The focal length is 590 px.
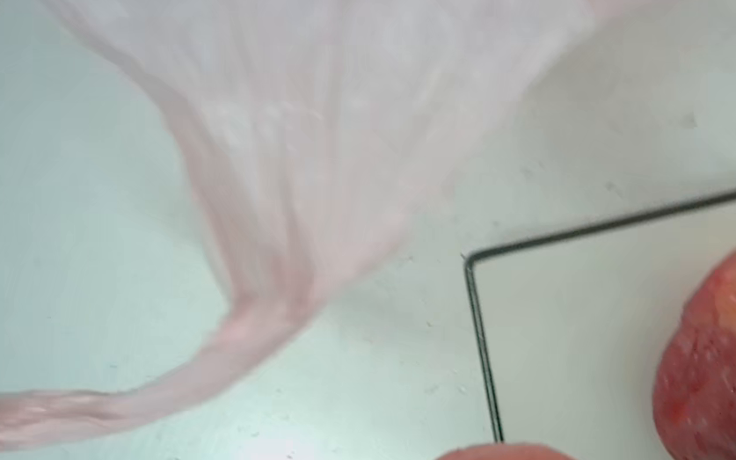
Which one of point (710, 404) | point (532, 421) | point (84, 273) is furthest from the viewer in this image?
point (84, 273)

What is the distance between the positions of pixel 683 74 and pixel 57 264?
0.871ft

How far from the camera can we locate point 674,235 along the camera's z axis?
0.651 ft

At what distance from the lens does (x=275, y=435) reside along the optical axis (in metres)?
0.23

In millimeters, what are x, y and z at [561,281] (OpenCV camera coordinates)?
(71, 17, 207)

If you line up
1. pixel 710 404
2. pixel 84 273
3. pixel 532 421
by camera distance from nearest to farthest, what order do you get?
pixel 710 404 → pixel 532 421 → pixel 84 273

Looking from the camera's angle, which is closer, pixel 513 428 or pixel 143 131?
pixel 513 428

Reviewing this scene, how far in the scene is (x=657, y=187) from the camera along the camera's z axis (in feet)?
0.67

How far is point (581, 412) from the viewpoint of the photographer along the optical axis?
19.7cm

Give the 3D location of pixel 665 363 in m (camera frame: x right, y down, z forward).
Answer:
(0.089, 0.037, 0.167)

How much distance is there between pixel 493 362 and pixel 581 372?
31 mm

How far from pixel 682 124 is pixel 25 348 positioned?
0.909 feet

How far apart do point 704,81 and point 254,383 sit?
20.3cm

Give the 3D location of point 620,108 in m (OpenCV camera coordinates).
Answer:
(0.097, -0.043, 0.213)

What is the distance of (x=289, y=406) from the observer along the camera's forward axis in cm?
23.3

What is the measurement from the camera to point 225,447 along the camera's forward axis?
0.781 feet

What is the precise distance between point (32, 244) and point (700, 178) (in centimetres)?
27.4

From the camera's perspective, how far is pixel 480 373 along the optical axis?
0.21m

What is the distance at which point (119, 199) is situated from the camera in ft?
0.88

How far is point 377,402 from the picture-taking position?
223 mm

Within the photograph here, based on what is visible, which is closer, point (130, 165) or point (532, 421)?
point (532, 421)

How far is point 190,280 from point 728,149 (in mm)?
214

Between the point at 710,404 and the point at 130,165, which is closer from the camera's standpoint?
the point at 710,404
